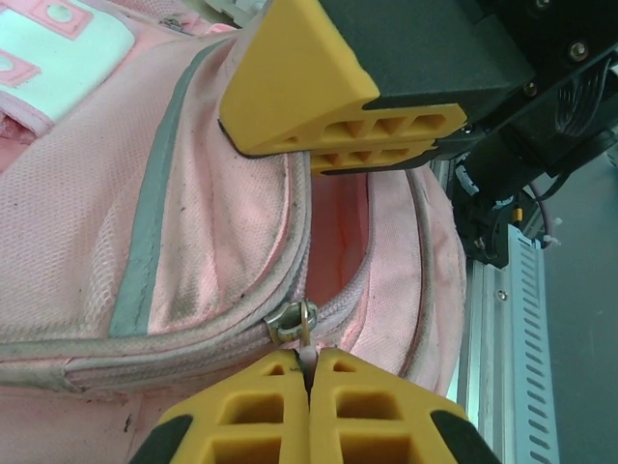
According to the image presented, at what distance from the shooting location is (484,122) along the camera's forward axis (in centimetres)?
10.1

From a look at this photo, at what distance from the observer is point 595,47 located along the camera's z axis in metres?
0.07

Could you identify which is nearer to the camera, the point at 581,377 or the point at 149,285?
the point at 149,285

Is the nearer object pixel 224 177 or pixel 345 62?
pixel 345 62

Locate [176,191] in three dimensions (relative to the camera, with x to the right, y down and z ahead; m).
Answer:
(-0.037, -0.011, 0.107)

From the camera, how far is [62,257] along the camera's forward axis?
11.5cm

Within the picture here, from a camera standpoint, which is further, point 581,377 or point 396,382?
point 581,377

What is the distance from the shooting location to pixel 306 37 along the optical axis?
0.08m

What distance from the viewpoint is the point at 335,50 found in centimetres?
7.4

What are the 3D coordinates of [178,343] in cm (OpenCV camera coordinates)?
(-3.1, 2.7, 9.1)

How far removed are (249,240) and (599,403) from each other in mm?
375

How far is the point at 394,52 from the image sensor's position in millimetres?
77

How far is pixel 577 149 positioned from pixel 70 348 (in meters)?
0.35

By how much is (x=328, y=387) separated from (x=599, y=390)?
1.232 feet

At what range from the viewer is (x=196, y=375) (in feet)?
0.32

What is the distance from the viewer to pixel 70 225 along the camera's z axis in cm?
12.0

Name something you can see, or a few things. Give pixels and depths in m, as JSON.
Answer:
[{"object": "fabric lip", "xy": [294, 209], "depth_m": 0.097}]

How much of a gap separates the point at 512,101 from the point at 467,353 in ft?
0.82
